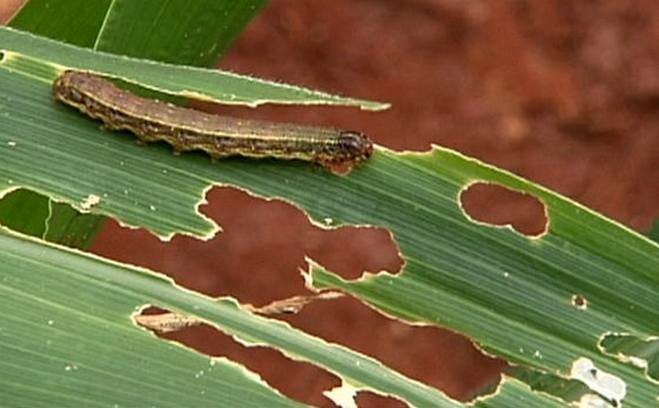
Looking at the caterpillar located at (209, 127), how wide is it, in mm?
4 millimetres

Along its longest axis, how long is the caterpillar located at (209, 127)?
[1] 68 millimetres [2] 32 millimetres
[2] 32 millimetres

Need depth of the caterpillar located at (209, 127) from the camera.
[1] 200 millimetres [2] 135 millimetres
[1] 200 millimetres

